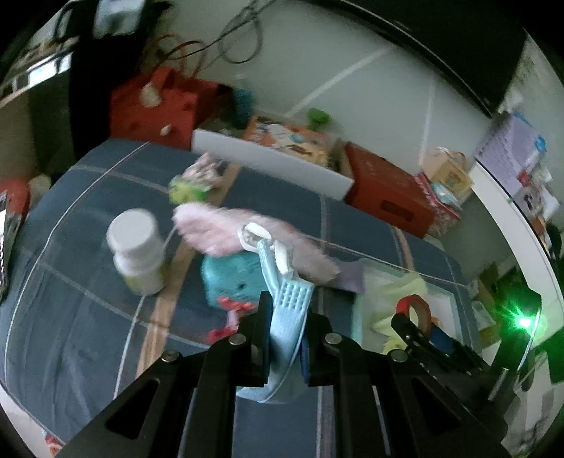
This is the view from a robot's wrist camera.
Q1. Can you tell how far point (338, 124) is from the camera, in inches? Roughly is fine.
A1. approximately 26 inches

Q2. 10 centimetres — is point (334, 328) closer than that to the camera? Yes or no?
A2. no

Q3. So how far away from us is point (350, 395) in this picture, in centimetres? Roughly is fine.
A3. approximately 5 centimetres

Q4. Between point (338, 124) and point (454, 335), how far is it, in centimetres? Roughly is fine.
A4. approximately 73 centimetres

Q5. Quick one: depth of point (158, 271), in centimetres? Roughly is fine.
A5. approximately 20 centimetres

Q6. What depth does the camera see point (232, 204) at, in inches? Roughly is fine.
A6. approximately 14 inches

